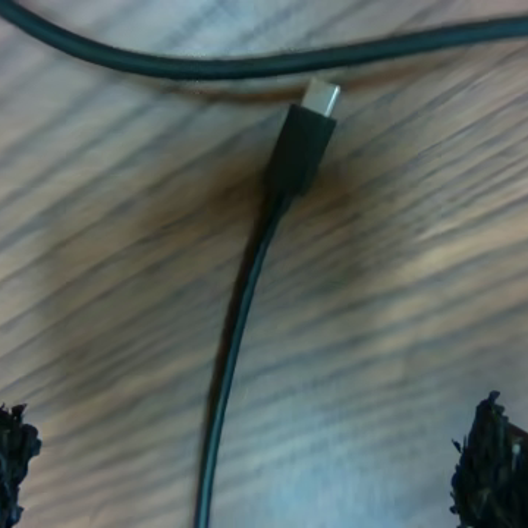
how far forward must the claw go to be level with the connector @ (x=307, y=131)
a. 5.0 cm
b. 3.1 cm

a

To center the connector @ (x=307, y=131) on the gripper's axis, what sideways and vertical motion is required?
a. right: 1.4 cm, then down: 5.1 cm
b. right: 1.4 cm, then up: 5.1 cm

b

